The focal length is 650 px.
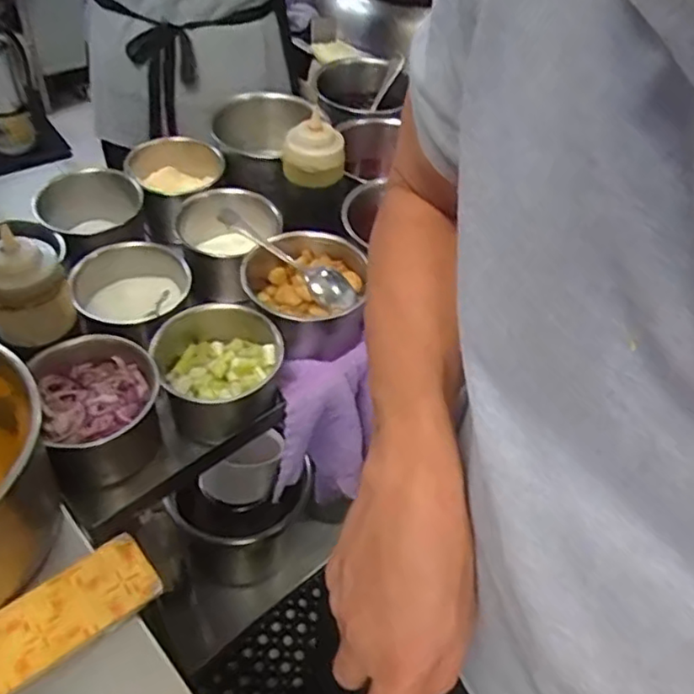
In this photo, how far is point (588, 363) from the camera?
225 millimetres

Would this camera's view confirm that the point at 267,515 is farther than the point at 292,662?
No

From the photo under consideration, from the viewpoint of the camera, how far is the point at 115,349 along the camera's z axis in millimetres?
618

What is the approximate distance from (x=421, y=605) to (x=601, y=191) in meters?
0.216

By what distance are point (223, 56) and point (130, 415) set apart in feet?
2.193

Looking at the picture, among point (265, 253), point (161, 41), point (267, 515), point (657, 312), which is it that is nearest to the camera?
point (657, 312)

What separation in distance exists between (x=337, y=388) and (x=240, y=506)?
43.0 centimetres

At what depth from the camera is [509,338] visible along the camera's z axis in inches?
10.11

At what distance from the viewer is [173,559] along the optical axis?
104.2 centimetres

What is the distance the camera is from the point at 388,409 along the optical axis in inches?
14.53

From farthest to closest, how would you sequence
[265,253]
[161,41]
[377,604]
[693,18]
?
[161,41]
[265,253]
[377,604]
[693,18]

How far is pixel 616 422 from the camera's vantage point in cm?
22.2

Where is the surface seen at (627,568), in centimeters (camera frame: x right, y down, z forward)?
(11.1, 8.8, 25.7)

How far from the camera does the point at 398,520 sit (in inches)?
13.22

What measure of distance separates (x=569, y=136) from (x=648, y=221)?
42 millimetres

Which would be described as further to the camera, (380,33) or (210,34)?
(380,33)

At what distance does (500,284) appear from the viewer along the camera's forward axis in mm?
256

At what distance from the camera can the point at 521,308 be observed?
24.7 centimetres

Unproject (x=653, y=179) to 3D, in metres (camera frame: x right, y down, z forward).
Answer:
(0.093, -0.051, 0.197)

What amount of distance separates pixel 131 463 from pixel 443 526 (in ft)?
1.196

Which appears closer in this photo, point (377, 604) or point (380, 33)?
point (377, 604)

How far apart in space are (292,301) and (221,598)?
635 mm

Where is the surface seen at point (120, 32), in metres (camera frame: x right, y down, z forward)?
(-0.323, -0.448, 0.925)
